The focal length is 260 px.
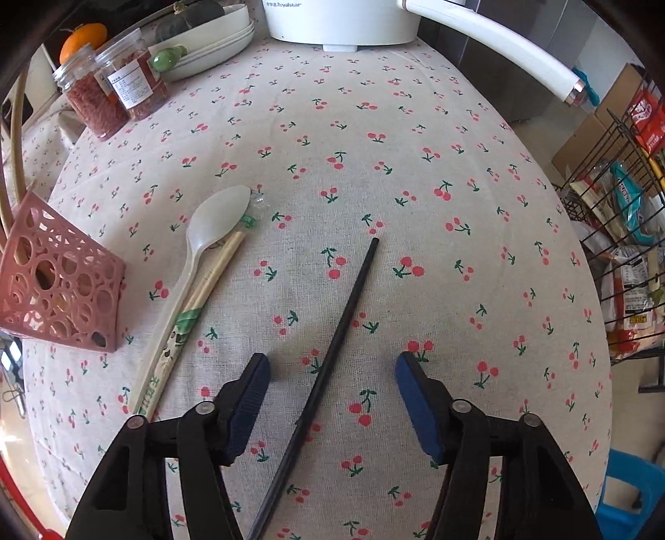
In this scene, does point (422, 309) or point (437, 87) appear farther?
point (437, 87)

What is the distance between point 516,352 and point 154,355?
0.207m

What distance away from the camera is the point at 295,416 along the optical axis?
0.114 metres

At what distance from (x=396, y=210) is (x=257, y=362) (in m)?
0.114

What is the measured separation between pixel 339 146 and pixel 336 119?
0.115 ft

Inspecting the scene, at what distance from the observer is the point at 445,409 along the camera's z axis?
0.247 feet

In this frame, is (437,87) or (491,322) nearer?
(491,322)

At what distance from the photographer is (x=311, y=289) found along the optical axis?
0.432 feet

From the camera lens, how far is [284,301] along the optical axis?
0.130 m

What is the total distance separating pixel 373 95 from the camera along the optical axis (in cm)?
18.1

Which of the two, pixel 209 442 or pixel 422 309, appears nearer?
pixel 209 442

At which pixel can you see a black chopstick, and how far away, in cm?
(333, 349), 12.1 cm

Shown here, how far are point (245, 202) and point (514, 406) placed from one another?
19.9cm

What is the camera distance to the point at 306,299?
0.427 ft

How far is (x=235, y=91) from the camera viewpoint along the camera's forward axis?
18.6cm

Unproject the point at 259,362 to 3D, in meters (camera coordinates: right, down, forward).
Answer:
(-0.033, 0.031, 0.106)

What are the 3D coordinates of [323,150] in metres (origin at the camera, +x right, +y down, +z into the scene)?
(-0.008, -0.099, 0.160)

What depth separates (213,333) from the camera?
0.125 m
